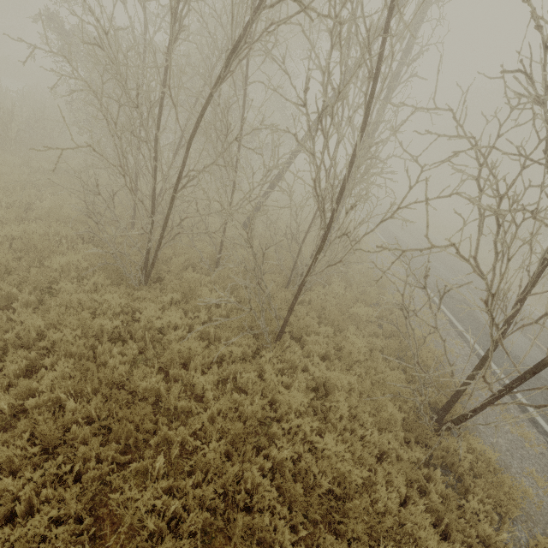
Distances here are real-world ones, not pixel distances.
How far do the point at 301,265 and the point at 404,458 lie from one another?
5108 mm

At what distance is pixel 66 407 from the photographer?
4.01m

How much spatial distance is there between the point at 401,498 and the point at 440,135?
559 cm

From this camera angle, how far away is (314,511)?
12.4 ft

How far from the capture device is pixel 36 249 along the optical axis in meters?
6.65

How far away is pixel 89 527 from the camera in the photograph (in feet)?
10.5

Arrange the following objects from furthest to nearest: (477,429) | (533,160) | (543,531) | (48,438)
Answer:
1. (477,429)
2. (543,531)
3. (48,438)
4. (533,160)

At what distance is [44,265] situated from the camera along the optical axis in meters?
6.10

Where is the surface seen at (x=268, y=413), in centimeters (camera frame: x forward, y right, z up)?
(524, -11, -266)

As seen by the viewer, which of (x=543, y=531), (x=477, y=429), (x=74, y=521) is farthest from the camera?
(x=477, y=429)

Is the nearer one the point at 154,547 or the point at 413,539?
the point at 154,547

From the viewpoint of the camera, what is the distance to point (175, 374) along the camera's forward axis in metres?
5.20

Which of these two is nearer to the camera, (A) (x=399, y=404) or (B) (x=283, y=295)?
(A) (x=399, y=404)

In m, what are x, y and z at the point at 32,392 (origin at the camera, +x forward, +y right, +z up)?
(4.18, -3.68, -1.81)

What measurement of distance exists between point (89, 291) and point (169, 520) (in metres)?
4.59

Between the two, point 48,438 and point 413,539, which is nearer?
point 48,438

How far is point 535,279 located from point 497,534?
408 cm

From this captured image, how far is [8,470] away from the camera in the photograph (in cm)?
329

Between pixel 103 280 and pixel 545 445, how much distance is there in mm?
11274

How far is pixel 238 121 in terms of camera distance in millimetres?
13617

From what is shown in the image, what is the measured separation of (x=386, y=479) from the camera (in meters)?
4.57

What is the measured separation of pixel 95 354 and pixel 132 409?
1775 mm
